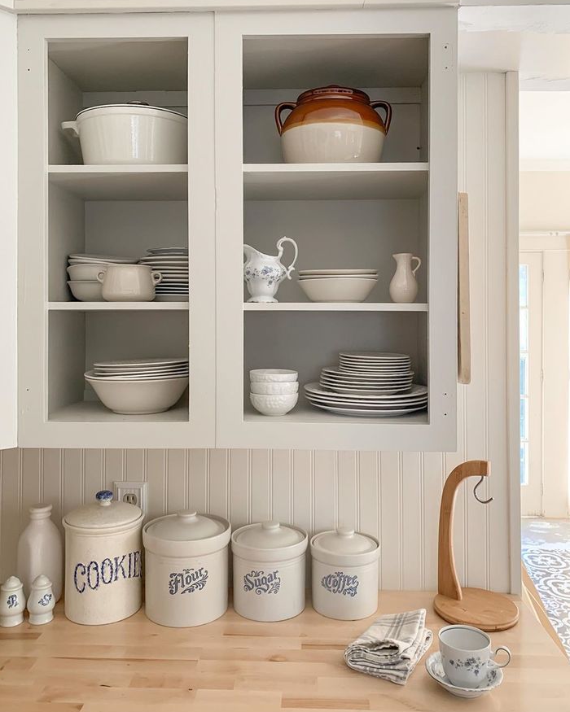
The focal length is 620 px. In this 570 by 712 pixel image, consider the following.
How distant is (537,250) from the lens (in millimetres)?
4973

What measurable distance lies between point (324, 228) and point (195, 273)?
0.43 m

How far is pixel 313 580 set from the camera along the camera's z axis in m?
1.41

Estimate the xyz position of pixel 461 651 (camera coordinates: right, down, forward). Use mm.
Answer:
(312, 523, 1096)

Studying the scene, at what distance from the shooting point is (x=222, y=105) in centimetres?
120

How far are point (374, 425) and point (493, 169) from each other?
740 mm

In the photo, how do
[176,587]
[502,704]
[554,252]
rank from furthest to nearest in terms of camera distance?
1. [554,252]
2. [176,587]
3. [502,704]

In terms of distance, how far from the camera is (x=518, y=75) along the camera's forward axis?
1493 mm

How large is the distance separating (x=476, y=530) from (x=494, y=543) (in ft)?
0.18

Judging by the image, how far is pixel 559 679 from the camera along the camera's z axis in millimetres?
1155

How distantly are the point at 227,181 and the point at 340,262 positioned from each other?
410 millimetres

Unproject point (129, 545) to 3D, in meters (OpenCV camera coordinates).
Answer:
(-0.34, 0.42, 1.37)

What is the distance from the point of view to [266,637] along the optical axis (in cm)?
130

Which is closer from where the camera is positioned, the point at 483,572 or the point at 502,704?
the point at 502,704

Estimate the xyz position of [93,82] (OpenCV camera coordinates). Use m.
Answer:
(-0.45, -0.64, 1.43)

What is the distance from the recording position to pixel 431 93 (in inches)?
46.8

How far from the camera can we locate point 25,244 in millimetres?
1228

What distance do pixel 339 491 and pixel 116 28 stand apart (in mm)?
1138

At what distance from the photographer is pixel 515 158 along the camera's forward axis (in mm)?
1479

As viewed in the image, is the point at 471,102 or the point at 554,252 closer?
the point at 471,102

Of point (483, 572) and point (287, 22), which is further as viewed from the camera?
point (483, 572)

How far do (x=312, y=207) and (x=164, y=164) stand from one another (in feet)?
1.31

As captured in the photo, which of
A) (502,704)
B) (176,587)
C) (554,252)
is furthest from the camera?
(554,252)
